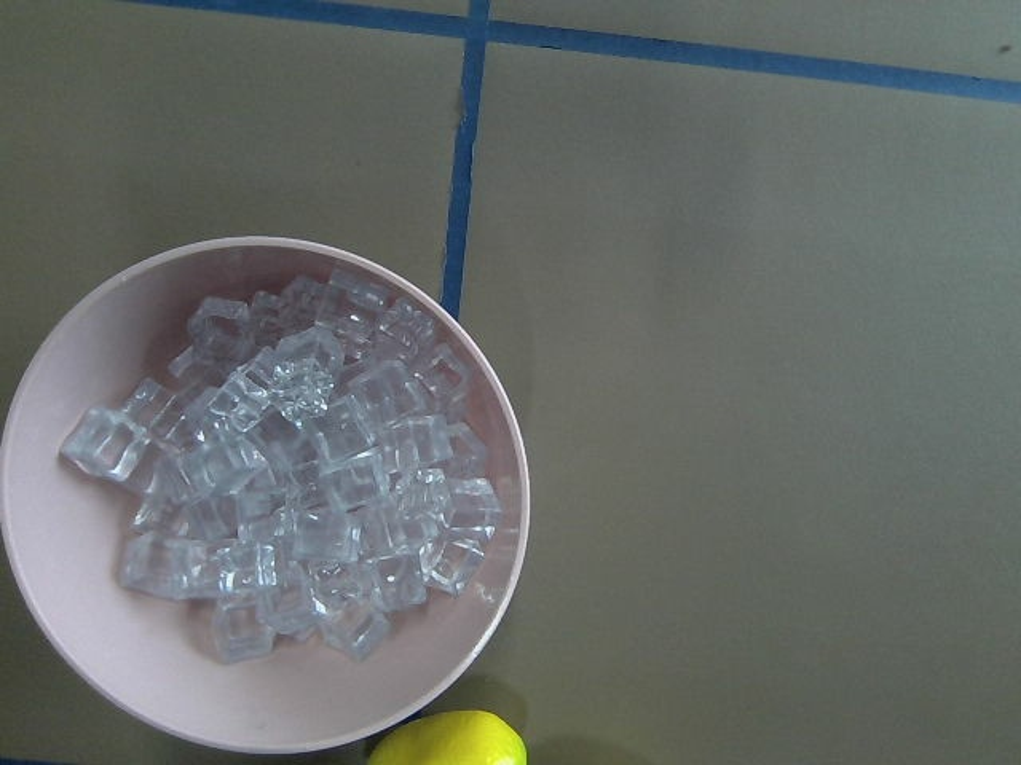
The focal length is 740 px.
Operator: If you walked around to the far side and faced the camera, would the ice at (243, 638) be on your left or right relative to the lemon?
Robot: right
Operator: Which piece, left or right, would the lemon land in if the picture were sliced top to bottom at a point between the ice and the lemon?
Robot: right
